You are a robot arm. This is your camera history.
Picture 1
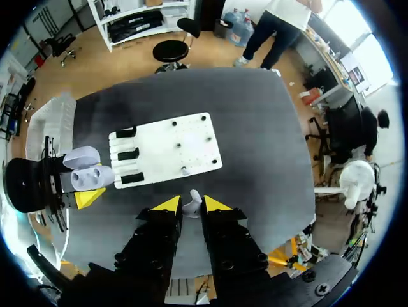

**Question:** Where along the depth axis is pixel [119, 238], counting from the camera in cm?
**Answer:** 28.7 centimeters

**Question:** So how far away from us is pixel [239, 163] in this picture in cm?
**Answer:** 36.0 centimeters

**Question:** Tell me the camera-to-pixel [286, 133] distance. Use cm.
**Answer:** 39.5 centimeters

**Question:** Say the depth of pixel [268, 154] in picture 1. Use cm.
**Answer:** 37.3 centimeters

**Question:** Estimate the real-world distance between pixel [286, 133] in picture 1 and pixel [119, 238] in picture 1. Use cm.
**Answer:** 63.9 centimeters

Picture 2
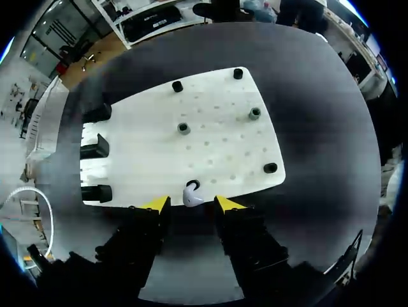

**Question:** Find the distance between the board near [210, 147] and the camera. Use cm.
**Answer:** 14.1 centimeters

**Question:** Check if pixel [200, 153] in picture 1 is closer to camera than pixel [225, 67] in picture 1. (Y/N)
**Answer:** Y

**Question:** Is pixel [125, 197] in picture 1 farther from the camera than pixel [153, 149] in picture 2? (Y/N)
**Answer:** Y

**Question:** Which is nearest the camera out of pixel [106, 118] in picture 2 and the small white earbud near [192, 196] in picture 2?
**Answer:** the small white earbud near [192, 196] in picture 2

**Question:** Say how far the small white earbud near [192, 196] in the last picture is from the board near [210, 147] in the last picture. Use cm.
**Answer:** 5.7 centimeters

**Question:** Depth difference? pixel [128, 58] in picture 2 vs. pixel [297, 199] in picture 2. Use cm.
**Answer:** 10.3 centimeters

